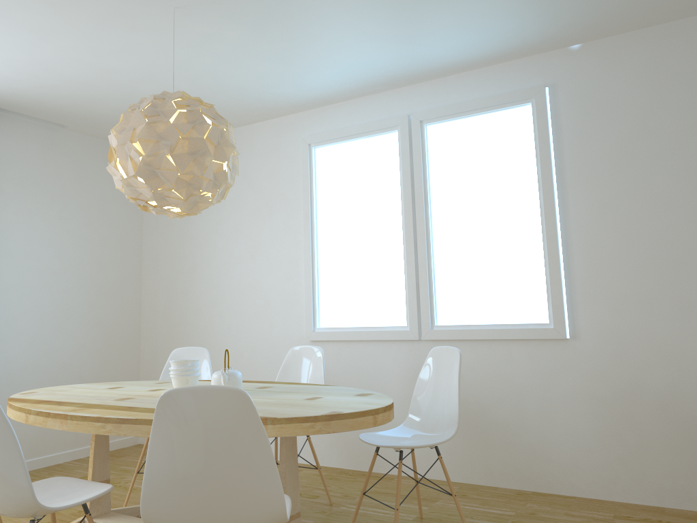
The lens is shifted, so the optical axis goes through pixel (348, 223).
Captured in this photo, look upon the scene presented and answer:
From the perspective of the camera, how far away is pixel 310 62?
3.89 meters

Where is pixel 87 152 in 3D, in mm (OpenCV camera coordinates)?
(-2273, -614, 5246)

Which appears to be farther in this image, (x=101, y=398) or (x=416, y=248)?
(x=416, y=248)

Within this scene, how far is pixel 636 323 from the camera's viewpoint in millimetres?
3419

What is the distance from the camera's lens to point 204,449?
1.70 meters

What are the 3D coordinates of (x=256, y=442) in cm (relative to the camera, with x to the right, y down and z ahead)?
(-26, 62, 172)

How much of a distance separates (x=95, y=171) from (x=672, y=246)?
4.51 m

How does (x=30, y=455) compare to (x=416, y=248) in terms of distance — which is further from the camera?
(x=30, y=455)

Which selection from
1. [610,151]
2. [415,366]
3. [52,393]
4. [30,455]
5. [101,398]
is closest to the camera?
[101,398]

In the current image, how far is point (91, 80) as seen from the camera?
4.06 meters

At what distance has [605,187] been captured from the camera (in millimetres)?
3586

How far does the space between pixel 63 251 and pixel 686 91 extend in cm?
464

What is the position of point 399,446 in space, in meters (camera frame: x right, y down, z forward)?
(0.24, 1.03, 2.77)

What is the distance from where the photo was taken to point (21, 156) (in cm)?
473

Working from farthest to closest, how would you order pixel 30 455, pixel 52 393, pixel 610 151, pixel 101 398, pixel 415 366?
1. pixel 30 455
2. pixel 415 366
3. pixel 610 151
4. pixel 52 393
5. pixel 101 398

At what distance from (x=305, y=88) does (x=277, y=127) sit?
2.30 feet

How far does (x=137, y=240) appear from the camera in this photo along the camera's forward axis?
561cm

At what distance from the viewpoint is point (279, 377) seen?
3.77 m

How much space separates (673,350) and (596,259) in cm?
63

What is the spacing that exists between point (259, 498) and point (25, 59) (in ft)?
10.5

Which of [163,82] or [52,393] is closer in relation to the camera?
[52,393]

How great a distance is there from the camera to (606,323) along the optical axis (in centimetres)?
350

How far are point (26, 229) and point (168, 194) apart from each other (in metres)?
2.53
